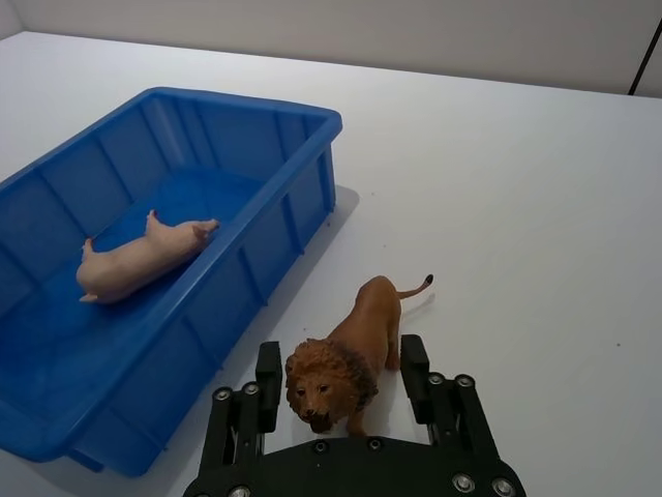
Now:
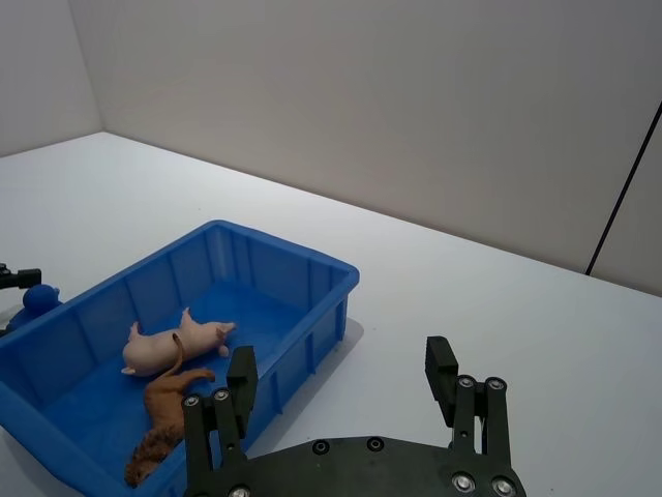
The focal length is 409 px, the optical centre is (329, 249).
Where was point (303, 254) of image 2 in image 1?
[266, 108]
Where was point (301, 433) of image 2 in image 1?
[293, 328]
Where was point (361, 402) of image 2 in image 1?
[365, 278]
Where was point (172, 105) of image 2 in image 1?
out of view
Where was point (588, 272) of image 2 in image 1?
[631, 92]
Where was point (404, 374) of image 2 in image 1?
[415, 239]
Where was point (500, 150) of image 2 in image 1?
out of view
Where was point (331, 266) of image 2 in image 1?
[304, 115]
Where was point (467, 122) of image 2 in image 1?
out of view
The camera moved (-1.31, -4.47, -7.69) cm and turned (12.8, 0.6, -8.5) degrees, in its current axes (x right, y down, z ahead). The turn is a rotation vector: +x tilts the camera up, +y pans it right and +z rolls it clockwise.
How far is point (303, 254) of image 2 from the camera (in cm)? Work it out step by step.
In image 1: (266, 108)
Lens distortion: small
With the camera's turn undone = (266, 108) rotated by (-12.8, -0.6, 8.5) degrees = (279, 196)
Shift in y = 196 - 254 = -58 px
Pixels from centre = 196 - 249 = -53 px
Depth = (focal length * move down - pixels from centre * move ahead) / shift = (409 * (-4.47) - (-53) * (-7.69)) / (-58) = (-1828.23 - 407.57) / (-58) = -2235.8 / (-58) = 38.5 cm
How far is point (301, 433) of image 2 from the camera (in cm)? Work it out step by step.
In image 1: (293, 328)
Lens distortion: small
With the camera's turn undone = (293, 328) rotated by (-12.8, -0.6, 8.5) degrees = (267, 421)
Shift in x = 267 - 301 = -34 px
Pixels from centre = 267 - 329 = -62 px
Depth = (focal length * move right - pixels from centre * move ahead) / shift = (409 * (-1.31) - (-62) * (-7.69)) / (-34) = (-535.79 - 476.78) / (-34) = -1012.57 / (-34) = 29.8 cm
